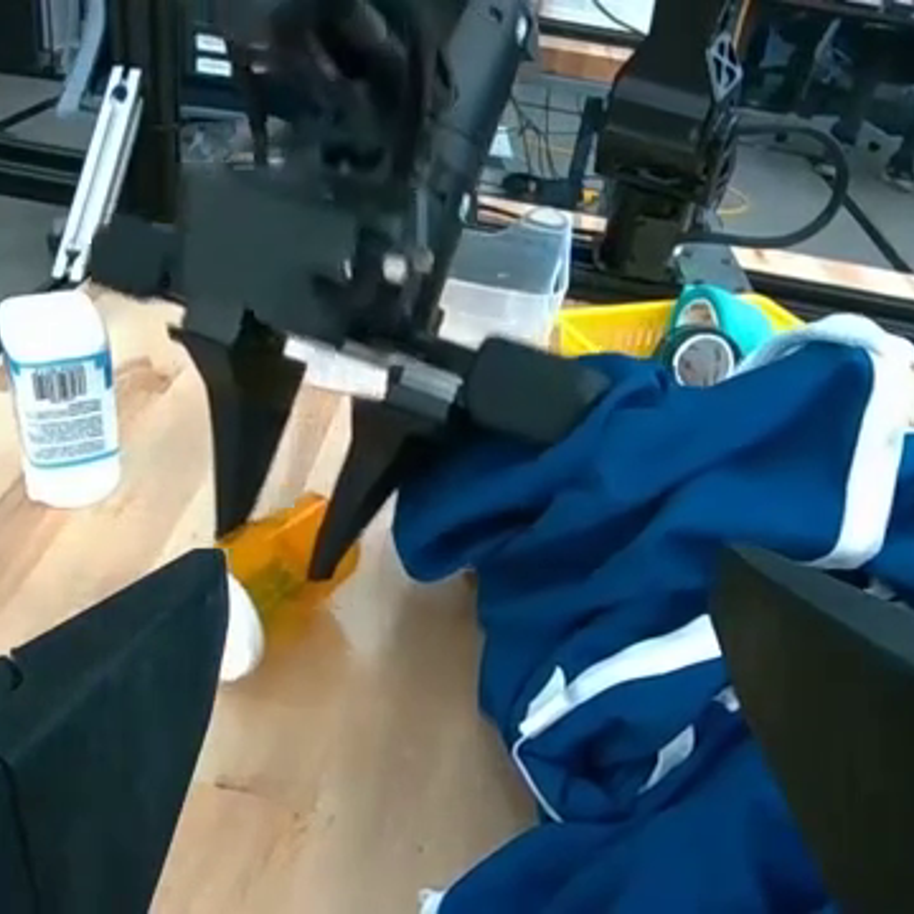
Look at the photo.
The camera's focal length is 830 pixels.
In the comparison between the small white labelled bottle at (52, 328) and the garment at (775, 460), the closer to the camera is the garment.
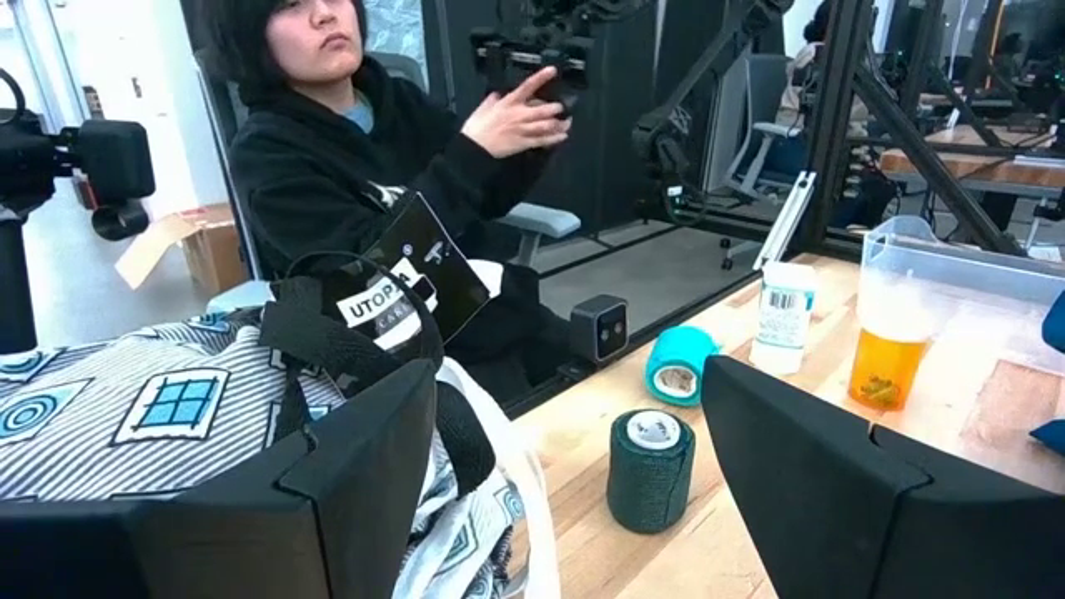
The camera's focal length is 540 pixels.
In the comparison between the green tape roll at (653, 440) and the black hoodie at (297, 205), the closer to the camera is the green tape roll.
